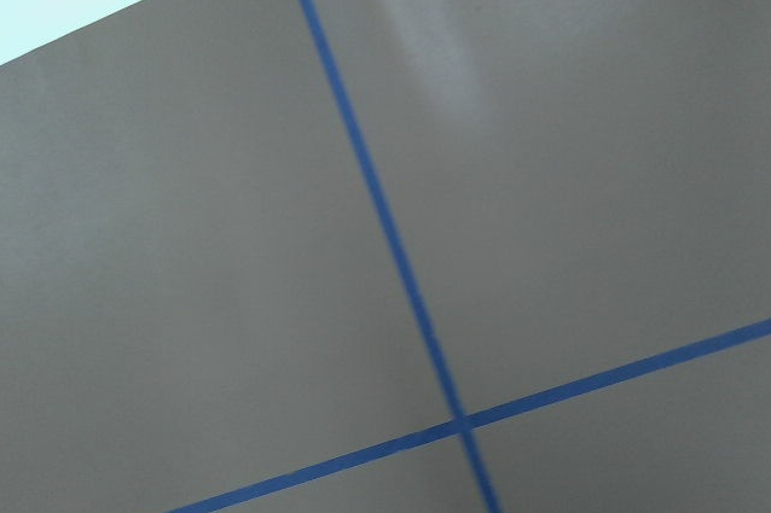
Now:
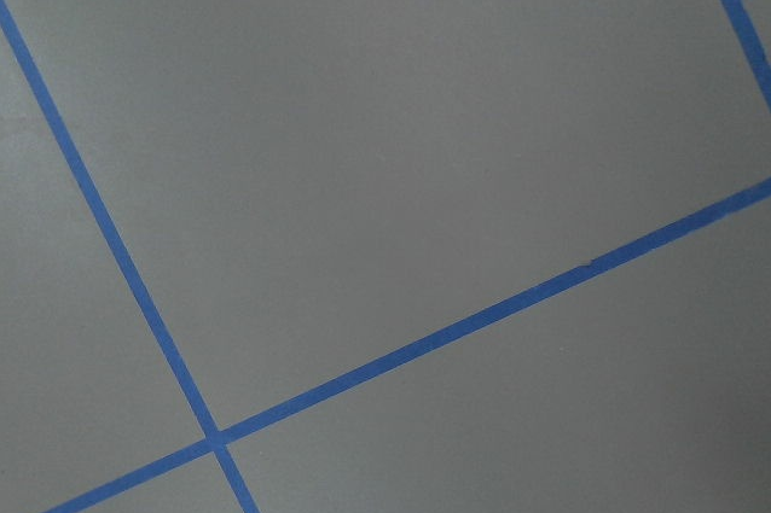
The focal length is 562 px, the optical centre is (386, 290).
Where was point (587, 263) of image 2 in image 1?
[289, 473]
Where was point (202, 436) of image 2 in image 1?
out of view
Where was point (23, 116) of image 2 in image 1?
out of view
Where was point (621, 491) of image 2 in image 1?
out of view
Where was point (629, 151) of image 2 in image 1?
[328, 388]
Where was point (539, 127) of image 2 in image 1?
[264, 358]
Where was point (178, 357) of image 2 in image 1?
out of view
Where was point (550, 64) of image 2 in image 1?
[277, 312]
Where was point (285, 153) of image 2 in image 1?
[77, 347]
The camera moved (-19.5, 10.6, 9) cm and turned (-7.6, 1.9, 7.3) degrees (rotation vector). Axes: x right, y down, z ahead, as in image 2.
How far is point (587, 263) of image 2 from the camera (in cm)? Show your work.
In image 1: (289, 473)
Lens distortion: small
Without the rotation = (289, 473) rotated by (7.6, -1.9, -7.3) degrees = (292, 406)
Disparity in x = 292 - 587 = -295 px
Pixels from centre = 292 - 386 = -94 px
Depth = (focal length * move right - pixels from centre * move ahead) / disparity = (562 * (-19.5) - (-94) * 9) / (-295) = (-10959 - (-846)) / (-295) = -10113 / (-295) = 34.3 cm
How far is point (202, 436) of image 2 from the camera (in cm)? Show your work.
In image 1: out of view, so can't triangulate
Depth ≈ 38.4 cm
